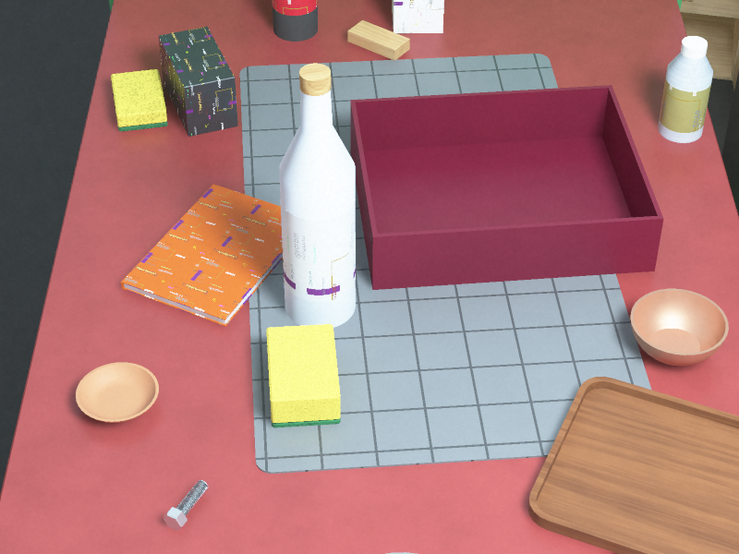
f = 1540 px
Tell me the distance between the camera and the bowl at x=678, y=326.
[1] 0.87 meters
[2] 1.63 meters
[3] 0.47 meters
2
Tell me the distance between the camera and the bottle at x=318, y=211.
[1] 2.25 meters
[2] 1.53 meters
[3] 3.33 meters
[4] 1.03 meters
2
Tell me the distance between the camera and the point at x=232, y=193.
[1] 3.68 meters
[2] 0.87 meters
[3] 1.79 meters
3
